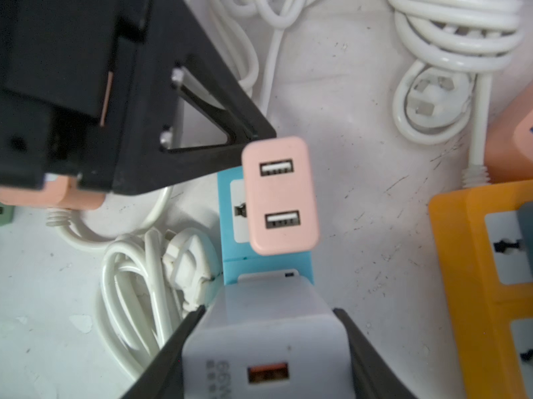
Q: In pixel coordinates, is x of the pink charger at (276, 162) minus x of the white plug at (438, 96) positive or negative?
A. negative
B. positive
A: A. negative
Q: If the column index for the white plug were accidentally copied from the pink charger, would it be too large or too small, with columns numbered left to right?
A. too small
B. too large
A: A. too small
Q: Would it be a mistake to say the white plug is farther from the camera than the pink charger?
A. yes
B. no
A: B. no
